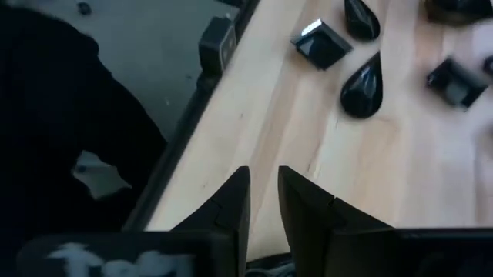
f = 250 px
Query: Is the deep black square dish near x=320, y=45 to the right of the gripper?
Result: Yes
Query: Direction in the image for moving the deep black square dish near x=320, y=45 to the black teardrop plate near x=362, y=93? Answer up or down.
Result: Down
Query: Would the black teardrop plate near x=362, y=93 need to move right or left in this photo to end up aligned with the gripper?
Result: Left
